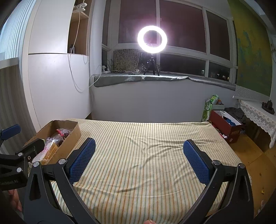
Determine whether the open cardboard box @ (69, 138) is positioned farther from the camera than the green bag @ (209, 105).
no
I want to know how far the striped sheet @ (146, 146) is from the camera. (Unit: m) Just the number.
0.350
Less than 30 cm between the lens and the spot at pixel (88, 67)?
no
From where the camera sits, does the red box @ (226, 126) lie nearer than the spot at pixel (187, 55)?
yes
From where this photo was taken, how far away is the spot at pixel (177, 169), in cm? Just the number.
25.0
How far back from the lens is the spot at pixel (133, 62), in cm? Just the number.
138.7
